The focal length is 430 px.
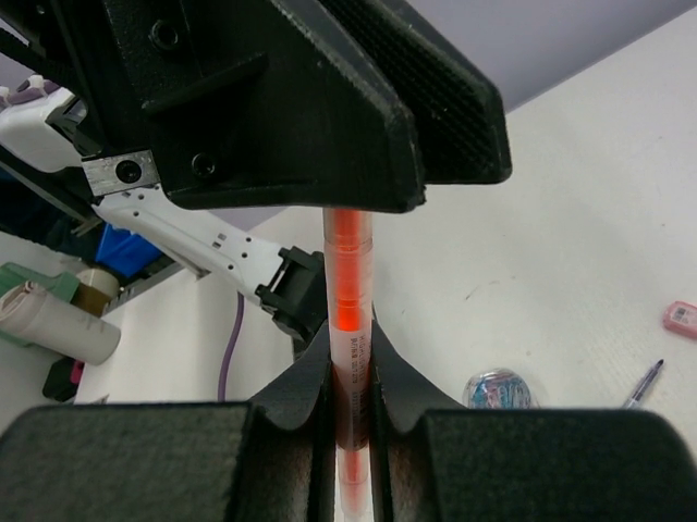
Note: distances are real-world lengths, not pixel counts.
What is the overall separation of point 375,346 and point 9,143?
0.395 m

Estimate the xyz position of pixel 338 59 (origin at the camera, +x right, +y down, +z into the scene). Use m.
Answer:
(-0.003, -0.031, 0.062)

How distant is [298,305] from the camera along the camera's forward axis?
436mm

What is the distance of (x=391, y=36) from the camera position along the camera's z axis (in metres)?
0.063

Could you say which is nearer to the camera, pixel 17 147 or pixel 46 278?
pixel 17 147

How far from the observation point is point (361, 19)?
0.066 metres

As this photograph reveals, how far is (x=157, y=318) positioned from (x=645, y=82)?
0.835 metres

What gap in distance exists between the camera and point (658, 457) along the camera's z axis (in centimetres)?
3.1

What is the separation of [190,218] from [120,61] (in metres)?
0.365

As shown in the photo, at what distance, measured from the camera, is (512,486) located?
3.0 centimetres

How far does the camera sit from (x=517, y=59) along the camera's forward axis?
2.043 ft

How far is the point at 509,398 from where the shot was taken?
1.190 feet

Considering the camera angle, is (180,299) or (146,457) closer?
(146,457)

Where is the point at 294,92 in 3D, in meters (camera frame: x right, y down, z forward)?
(-0.010, -0.028, 0.069)

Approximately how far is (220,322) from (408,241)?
328 millimetres

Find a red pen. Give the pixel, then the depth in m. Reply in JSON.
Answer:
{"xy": [349, 272], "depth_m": 0.090}

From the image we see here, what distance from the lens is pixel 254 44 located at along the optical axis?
73 millimetres

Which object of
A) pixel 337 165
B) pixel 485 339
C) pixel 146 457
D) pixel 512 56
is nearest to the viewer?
pixel 146 457
